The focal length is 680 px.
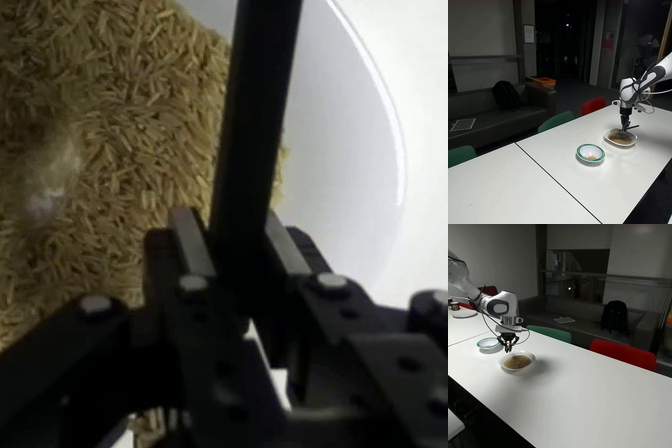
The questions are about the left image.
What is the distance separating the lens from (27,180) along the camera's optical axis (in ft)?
0.748

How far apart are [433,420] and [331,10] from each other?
0.161 meters

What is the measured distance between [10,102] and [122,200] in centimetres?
5.2

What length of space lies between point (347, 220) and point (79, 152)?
10.0cm

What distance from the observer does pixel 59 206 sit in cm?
23.4

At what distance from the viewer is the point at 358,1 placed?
259mm

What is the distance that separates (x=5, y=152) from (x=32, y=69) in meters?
0.030

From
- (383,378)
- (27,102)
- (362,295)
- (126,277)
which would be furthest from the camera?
(126,277)

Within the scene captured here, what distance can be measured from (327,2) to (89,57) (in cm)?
7.8

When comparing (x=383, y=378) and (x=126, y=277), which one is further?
(x=126, y=277)

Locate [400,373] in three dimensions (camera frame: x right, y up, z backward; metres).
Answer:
(0.024, -0.020, -0.102)

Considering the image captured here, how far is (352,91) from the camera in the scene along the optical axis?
23.9 cm

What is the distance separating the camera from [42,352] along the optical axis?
0.107 metres

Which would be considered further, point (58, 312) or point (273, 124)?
point (273, 124)

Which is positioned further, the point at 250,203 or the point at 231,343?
the point at 250,203

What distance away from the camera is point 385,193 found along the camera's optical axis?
25.5 centimetres

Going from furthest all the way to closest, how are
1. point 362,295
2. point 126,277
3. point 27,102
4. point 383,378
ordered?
point 126,277 > point 27,102 > point 362,295 > point 383,378

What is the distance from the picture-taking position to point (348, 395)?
0.361 ft

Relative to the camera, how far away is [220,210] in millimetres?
149

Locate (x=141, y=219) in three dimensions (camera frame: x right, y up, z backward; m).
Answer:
(-0.029, 0.002, -0.240)

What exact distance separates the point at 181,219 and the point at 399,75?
5.71 inches

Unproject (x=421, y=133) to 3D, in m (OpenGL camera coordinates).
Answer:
(0.075, 0.036, -0.284)

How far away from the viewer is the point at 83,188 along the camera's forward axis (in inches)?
9.21
